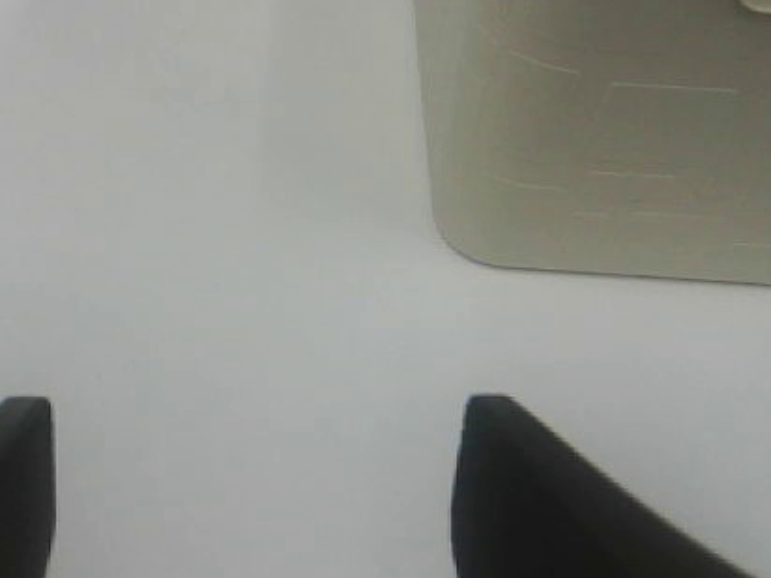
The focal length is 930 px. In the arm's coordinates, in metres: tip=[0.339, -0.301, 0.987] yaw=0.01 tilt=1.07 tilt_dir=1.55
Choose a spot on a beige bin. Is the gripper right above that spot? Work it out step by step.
Beige bin: at (635, 28)
Going straight down, the gripper lands: below the image
Gap right in the image ≈ 0.142 m
Gap up in the image ≈ 0.208 m
Image right, in the arm's axes = (cos(yaw), sin(yaw)) = (cos(0.01), sin(0.01)) = (1.000, 0.010)
Image up, in the arm's axes = (-sin(yaw), cos(yaw)) = (-0.010, 1.000)
Move = gap right × image right + gap up × image up = 0.142 × (1.000, 0.010) + 0.208 × (-0.010, 1.000) = (0.140, 0.209) m
Target = tip + move = (0.339, -0.301) + (0.140, 0.209) = (0.479, -0.092) m
Distance to move = √(0.140² + 0.209²) = 0.252 m
Lined up (within 0.02 m)? 0.252 ≥ 0.02, so no
